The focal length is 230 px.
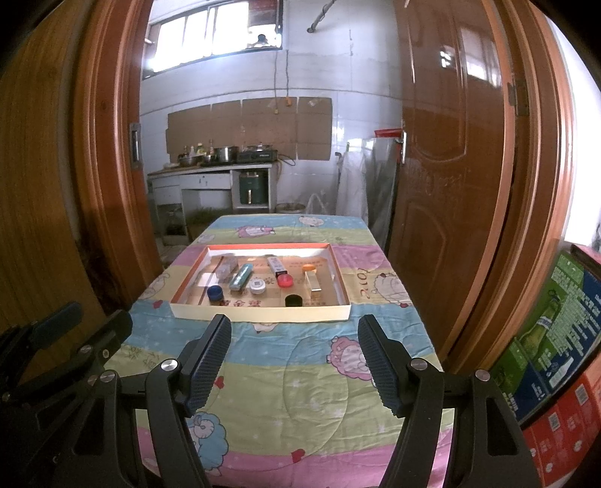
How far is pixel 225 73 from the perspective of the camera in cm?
176.1

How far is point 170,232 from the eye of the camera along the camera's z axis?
211.4cm

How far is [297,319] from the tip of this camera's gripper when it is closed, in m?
0.234

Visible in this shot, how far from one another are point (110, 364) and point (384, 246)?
1540mm

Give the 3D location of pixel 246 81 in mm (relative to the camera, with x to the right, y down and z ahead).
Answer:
(-501, -1774, 1812)

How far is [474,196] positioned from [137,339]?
833 mm

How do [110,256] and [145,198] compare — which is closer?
[110,256]

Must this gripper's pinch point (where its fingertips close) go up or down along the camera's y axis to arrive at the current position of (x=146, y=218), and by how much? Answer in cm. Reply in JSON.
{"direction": "up", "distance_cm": 12.1}

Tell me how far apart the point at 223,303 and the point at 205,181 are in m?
1.702

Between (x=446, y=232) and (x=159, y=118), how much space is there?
2877mm

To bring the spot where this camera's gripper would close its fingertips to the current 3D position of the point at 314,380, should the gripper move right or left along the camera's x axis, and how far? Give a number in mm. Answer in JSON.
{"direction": "right", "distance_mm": 23}

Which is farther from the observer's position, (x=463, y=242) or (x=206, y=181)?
(x=206, y=181)

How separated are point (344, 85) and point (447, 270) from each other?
208.3 cm

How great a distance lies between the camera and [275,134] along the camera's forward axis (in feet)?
6.771

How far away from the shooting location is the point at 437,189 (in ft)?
2.363

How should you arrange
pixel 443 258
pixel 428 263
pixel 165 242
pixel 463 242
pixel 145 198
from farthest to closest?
1. pixel 165 242
2. pixel 428 263
3. pixel 443 258
4. pixel 463 242
5. pixel 145 198

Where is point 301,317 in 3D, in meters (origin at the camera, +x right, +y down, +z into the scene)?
(0.008, 0.094, 0.353)

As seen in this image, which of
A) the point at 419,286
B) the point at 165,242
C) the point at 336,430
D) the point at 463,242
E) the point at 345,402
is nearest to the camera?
the point at 336,430

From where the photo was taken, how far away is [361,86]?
1781mm

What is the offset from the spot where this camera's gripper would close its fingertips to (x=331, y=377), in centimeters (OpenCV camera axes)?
(4.5, 11.8, 13.8)

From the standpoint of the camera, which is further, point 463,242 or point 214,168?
point 214,168

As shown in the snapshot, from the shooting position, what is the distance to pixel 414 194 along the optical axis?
0.944m

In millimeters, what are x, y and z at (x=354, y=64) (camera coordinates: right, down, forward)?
(579, -1933, 1672)

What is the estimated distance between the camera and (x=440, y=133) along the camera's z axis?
0.637 meters

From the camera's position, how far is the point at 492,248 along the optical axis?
440mm

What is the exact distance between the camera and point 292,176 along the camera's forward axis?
223.5 cm

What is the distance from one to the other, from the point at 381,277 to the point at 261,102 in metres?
2.204
